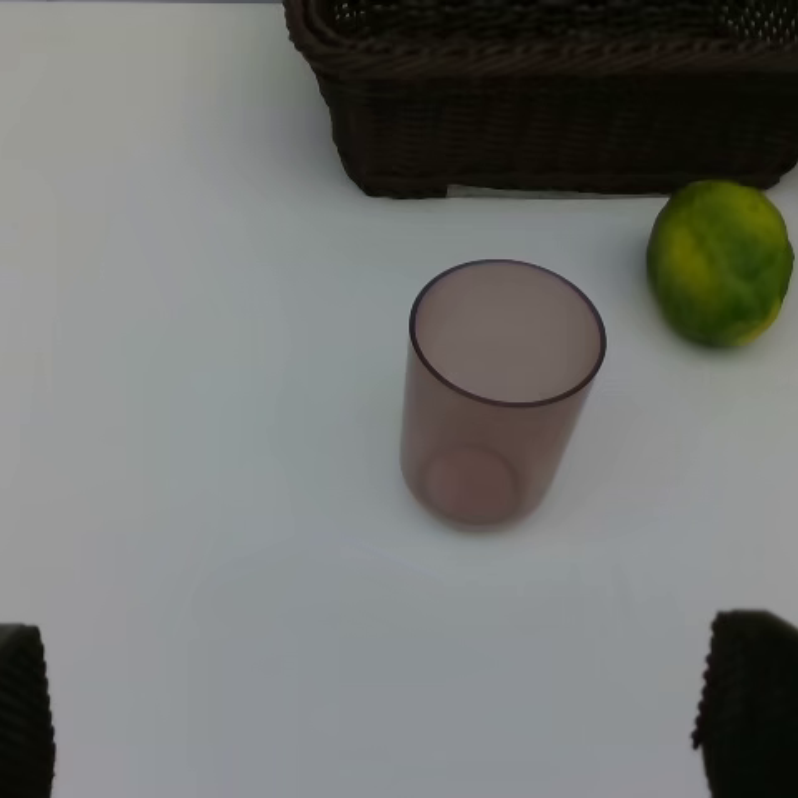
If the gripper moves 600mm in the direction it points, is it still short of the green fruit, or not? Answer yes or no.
no

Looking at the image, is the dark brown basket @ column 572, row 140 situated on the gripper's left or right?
right

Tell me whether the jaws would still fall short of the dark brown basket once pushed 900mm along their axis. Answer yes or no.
no

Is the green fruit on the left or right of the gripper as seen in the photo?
right

